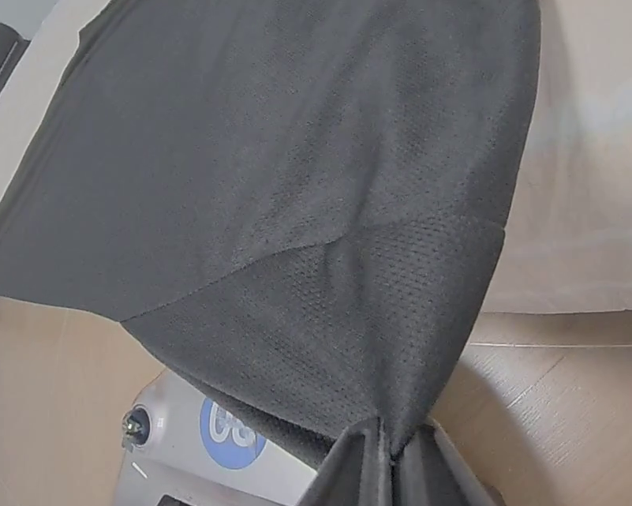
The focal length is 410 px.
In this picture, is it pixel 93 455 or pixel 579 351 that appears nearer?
pixel 579 351

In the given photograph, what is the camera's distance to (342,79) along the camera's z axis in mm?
182

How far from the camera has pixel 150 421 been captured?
451mm

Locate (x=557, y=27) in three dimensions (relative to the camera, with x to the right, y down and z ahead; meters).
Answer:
(0.095, -0.090, 0.131)

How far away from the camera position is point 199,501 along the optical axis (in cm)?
39.6

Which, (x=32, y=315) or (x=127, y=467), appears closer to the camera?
(x=127, y=467)

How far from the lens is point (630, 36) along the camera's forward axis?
0.112m

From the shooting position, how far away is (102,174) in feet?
1.068

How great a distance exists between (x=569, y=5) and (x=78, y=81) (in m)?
0.537

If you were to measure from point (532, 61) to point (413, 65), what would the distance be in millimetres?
52

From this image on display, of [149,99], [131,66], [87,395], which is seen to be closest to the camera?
[149,99]

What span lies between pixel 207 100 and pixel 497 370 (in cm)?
46.0

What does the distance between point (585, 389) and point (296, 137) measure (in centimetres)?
46.1

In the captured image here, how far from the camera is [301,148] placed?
0.188 metres

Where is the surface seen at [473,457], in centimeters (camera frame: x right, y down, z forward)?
(19.4, 26.9, 47.8)

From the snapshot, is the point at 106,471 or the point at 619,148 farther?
the point at 106,471

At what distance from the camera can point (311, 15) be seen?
216 mm

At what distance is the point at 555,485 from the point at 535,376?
13.8 cm

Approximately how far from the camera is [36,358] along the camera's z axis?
54.29 inches

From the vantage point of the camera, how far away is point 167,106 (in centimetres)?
29.1

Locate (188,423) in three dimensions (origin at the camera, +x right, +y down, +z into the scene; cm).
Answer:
(-13.7, 18.0, 41.9)

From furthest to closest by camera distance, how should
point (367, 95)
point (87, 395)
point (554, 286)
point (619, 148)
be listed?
point (87, 395)
point (554, 286)
point (367, 95)
point (619, 148)

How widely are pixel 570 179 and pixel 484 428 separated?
17.32 inches
